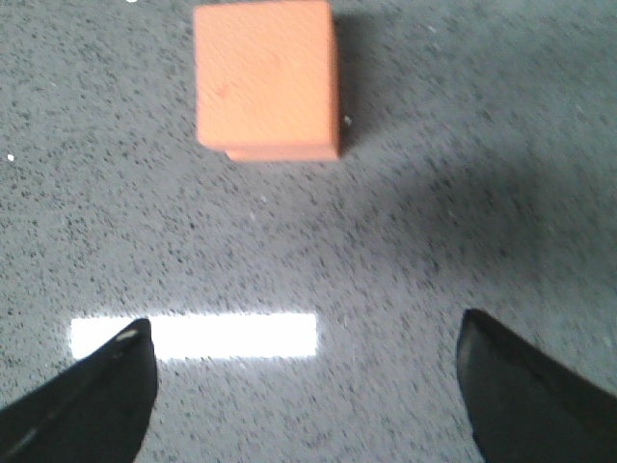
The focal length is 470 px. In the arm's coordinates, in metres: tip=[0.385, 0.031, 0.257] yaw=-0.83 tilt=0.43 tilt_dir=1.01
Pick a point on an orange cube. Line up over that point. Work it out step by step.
Orange cube: pixel (264, 53)
Where the gripper would land: (348, 291)
Offset right in the picture ≈ -0.030 m
Offset up in the picture ≈ 0.109 m
Picture right, in the arm's axes = (cos(yaw), sin(yaw)) = (cos(-0.83), sin(-0.83)) = (0.675, -0.738)
Picture up, in the arm's axes = (-sin(yaw), cos(yaw)) = (0.738, 0.675)
Move = offset right × picture right + offset up × picture up = -0.030 × (0.675, -0.738) + 0.109 × (0.738, 0.675) = (0.060, 0.096) m
Goal = tip + move = (0.385, 0.031) + (0.060, 0.096) = (0.445, 0.127) m
Length of the move = √(0.060² + 0.096²) = 0.113 m
Lined up before the move (within 0.02 m)? 0.113 ≥ 0.02, so no
